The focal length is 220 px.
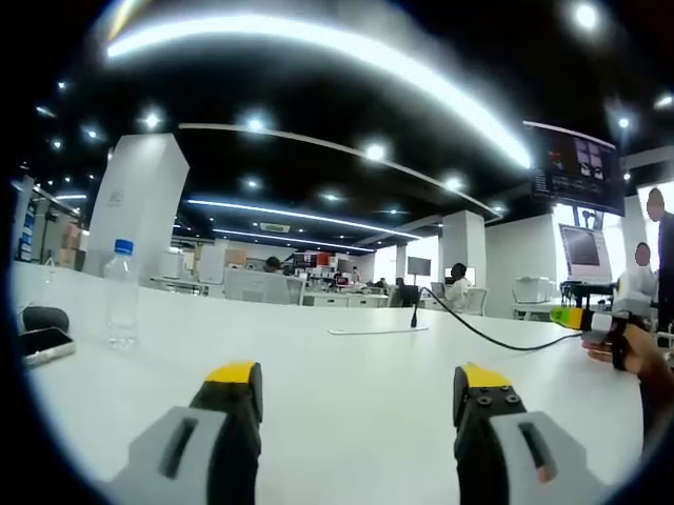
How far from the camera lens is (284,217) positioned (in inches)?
212.66

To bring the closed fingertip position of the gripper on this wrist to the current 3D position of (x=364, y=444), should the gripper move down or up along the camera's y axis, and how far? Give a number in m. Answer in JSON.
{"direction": "down", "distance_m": 0.089}

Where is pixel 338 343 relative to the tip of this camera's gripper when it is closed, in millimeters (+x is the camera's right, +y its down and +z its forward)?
(-27, 123, 313)

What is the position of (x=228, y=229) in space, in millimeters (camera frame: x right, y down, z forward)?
(-3467, -819, 5445)

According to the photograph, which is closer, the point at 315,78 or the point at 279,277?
the point at 279,277

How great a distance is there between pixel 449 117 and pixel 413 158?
1036mm

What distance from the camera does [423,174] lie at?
11.511 feet

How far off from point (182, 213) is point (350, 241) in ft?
16.050

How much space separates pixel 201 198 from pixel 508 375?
604.3cm

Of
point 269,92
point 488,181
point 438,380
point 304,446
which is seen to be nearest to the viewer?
point 304,446

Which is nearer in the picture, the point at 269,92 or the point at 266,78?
the point at 266,78

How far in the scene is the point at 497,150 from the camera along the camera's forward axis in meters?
2.486

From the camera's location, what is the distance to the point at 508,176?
298.9 centimetres

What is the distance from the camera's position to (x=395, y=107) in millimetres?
2181

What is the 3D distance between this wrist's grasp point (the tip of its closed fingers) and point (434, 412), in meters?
0.135

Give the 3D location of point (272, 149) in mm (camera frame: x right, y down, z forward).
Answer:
(-1303, -1764, 3109)

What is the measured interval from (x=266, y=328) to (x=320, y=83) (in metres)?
2.517

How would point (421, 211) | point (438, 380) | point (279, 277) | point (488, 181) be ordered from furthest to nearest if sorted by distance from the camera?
point (421, 211)
point (488, 181)
point (279, 277)
point (438, 380)

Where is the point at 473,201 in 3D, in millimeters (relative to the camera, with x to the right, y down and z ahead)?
(2389, -1152, 3865)

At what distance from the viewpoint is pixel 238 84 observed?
67.22 inches

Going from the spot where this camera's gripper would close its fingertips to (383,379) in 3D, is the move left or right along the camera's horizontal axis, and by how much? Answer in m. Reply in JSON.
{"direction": "right", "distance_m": 0.043}

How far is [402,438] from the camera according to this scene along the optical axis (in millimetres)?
131

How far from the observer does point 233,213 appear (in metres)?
5.191

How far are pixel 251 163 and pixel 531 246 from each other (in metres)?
6.125

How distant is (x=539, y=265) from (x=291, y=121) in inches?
215.71

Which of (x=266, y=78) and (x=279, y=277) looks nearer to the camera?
(x=279, y=277)

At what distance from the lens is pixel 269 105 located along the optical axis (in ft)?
7.066
